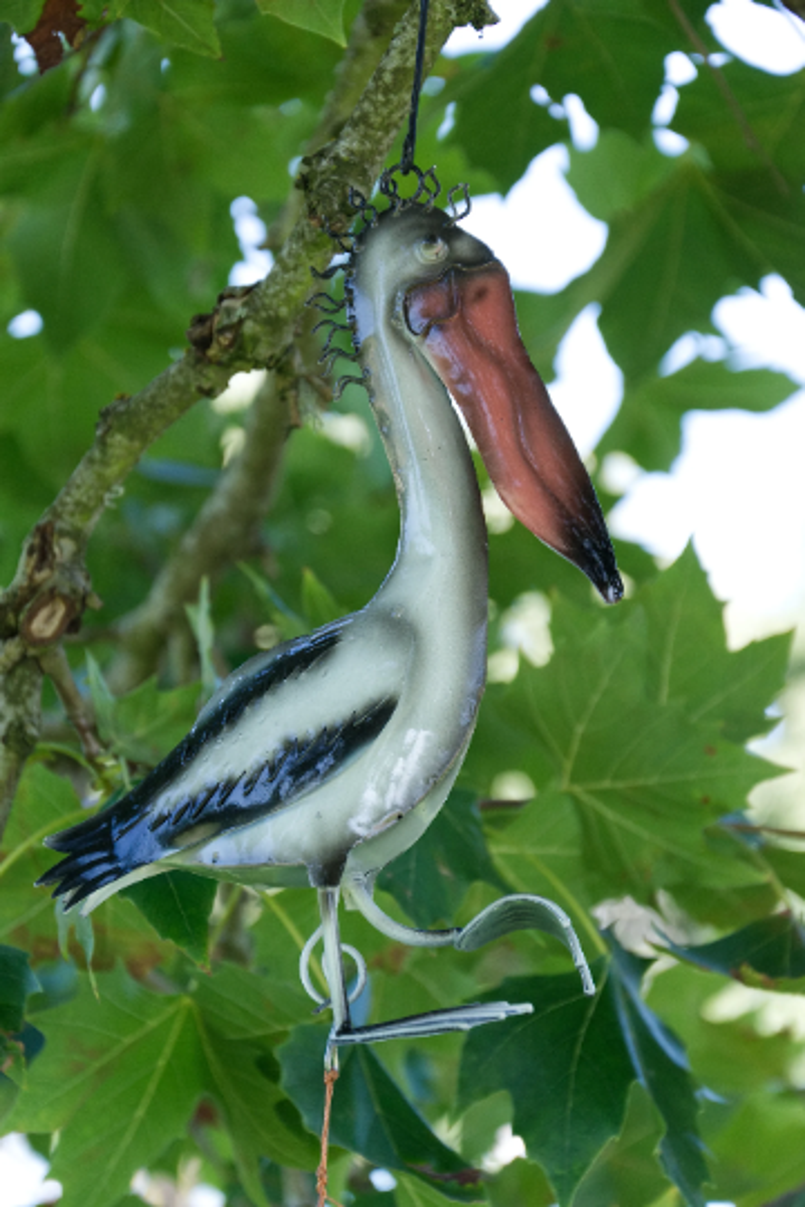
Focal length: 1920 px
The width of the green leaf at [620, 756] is 6 inches.
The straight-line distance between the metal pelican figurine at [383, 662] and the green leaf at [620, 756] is 13 inches.
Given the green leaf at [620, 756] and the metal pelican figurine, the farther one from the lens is the green leaf.
